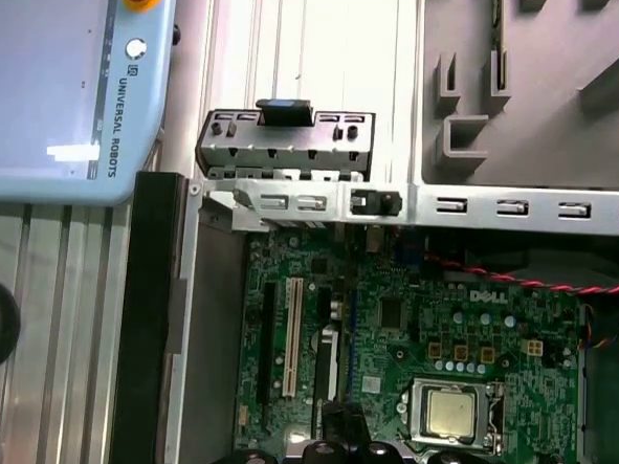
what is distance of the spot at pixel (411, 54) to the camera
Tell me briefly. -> Its depth is about 33.3 cm.
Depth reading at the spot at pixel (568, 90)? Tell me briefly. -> I'd estimate 31.2 cm.
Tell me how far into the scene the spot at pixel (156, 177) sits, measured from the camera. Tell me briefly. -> Estimated at 17.5 cm.
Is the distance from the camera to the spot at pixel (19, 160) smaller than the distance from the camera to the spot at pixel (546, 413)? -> no
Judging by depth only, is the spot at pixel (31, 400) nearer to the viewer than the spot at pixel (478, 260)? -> no
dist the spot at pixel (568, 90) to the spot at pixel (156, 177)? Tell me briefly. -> That's roughly 30.7 cm.
